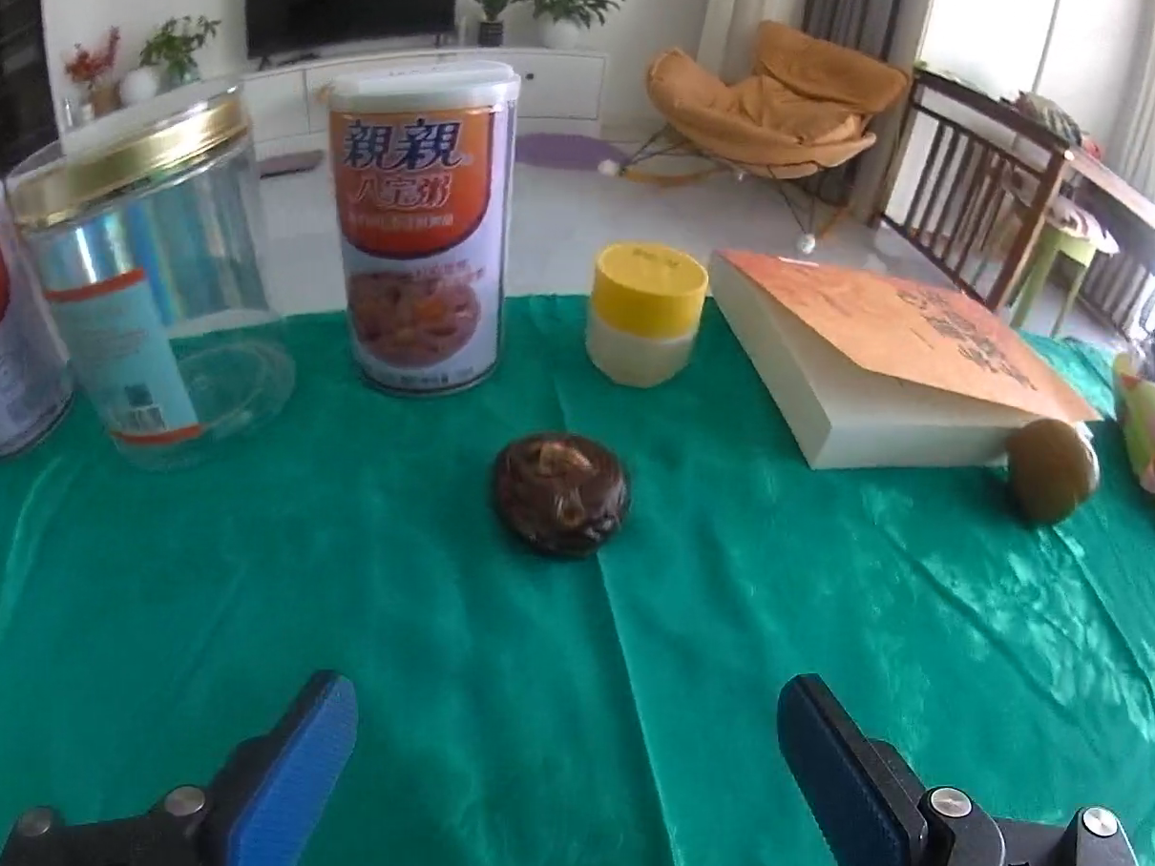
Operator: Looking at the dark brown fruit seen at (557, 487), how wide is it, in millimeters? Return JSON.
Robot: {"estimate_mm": 41}
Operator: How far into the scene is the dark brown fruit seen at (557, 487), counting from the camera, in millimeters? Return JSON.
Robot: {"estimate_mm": 172}
